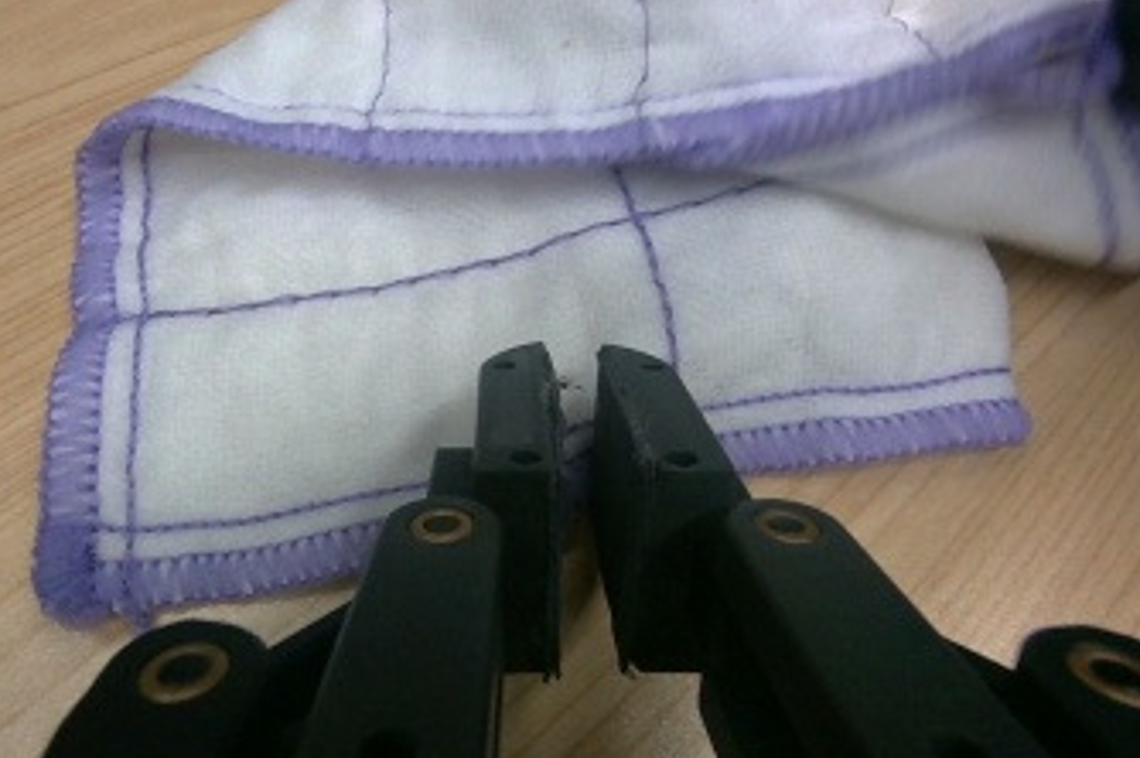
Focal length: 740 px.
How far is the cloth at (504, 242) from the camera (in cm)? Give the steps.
Actual span ≈ 17.0 cm
Opposite edges: (75, 329), (1136, 116)
Apparent span = √((1136 - 75)² + (329 - 116)²) = 1082 px
Distance from the camera = focal length × actual span / apparent span = 740 × 17.0 / 1082 = 11.6 cm
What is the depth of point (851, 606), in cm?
5.8
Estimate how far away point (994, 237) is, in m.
0.124
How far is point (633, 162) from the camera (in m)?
0.127
